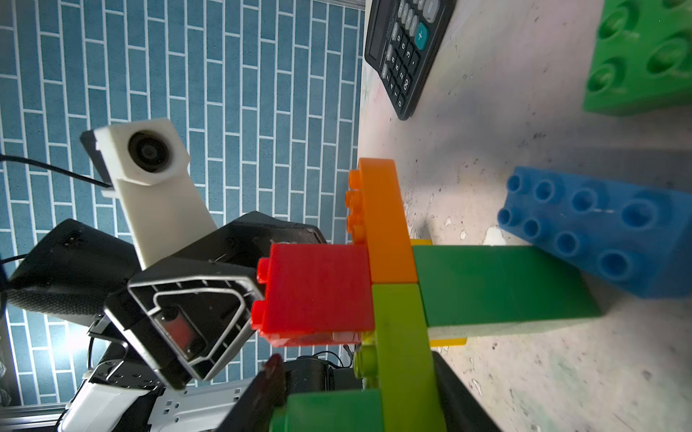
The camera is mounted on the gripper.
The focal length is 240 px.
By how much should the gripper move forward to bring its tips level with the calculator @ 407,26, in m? 0.269
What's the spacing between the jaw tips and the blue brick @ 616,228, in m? 0.102
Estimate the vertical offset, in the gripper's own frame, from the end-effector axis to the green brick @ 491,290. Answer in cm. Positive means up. 2.1
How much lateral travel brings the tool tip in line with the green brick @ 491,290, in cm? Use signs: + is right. 5.7
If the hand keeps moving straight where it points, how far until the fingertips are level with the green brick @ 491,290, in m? 0.016
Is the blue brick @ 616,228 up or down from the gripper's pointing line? up
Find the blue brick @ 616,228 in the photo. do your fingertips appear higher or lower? lower
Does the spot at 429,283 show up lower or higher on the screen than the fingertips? higher
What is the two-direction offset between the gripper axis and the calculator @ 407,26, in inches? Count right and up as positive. 2.4, 5.9
